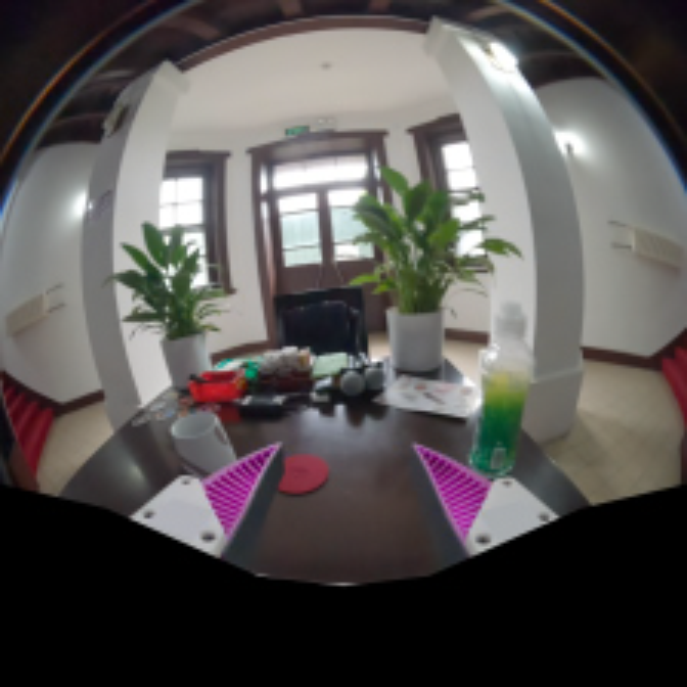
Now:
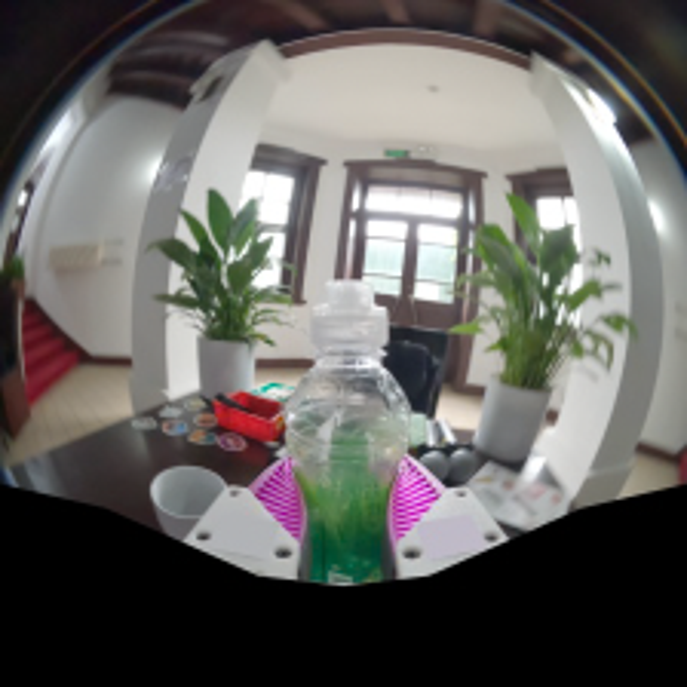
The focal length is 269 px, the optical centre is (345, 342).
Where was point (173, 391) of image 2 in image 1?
[146, 402]
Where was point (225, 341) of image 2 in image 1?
[183, 338]
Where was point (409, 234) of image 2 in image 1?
[320, 203]
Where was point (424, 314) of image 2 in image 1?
[349, 273]
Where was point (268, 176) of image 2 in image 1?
[178, 181]
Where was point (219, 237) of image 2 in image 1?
[158, 259]
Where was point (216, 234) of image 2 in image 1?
[155, 257]
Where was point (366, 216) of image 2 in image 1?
[276, 195]
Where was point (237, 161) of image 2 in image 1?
[151, 180]
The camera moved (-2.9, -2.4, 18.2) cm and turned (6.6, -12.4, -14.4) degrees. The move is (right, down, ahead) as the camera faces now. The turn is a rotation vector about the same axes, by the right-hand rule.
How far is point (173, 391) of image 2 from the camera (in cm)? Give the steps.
Match in image 1: (146, 402)
Lens distortion: too large to triangulate
Estimated depth ~ 115.1 cm
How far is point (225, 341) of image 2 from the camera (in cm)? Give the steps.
Match in image 1: (183, 338)
Lens distortion: too large to triangulate
Estimated depth ~ 57.0 cm
